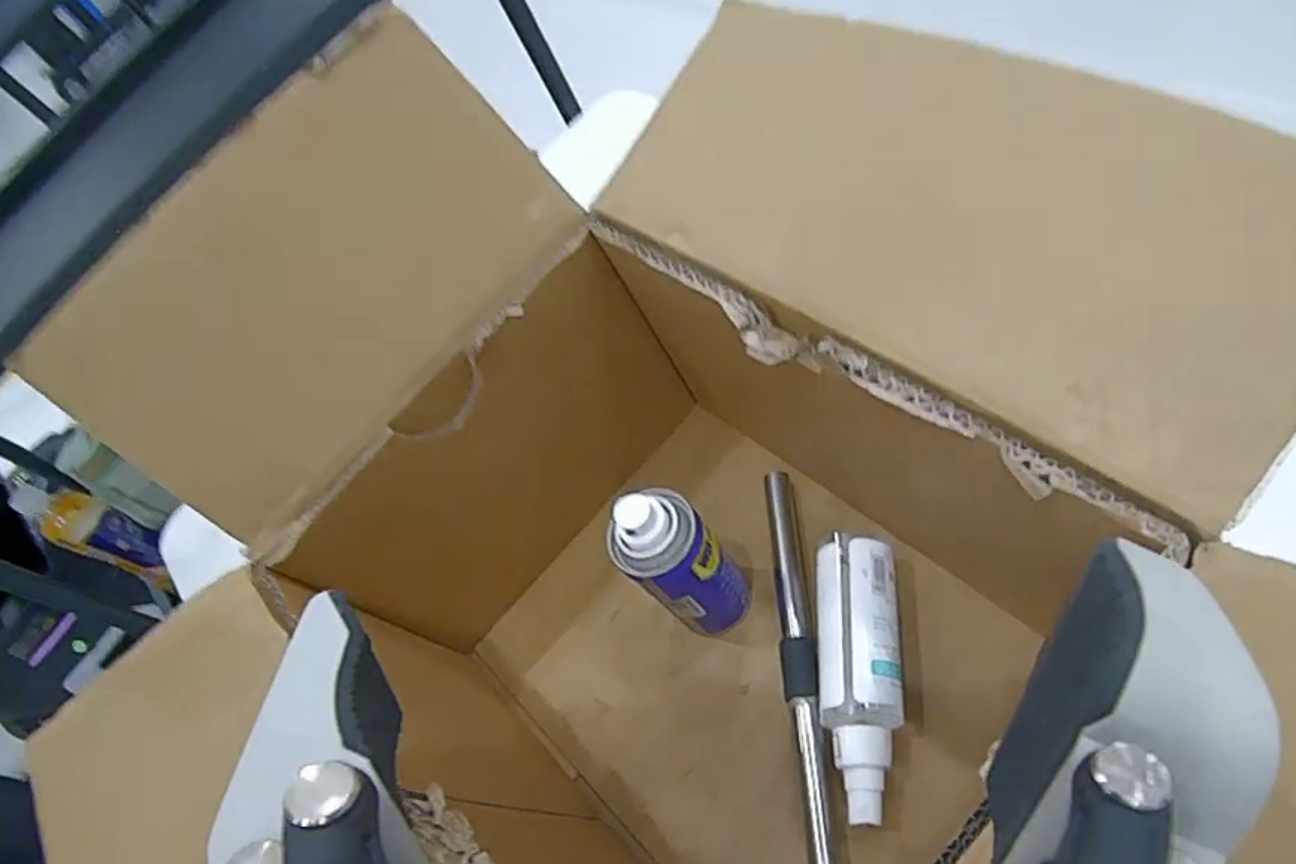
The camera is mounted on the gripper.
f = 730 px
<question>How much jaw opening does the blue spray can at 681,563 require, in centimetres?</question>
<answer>4 centimetres</answer>
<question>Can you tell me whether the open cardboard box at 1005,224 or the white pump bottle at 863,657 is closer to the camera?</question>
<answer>the open cardboard box</answer>
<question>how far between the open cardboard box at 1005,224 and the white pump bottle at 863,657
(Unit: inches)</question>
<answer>8 inches</answer>
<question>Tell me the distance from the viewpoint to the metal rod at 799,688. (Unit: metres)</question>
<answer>0.36 metres</answer>
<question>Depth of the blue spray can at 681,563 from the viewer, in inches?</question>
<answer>13 inches</answer>
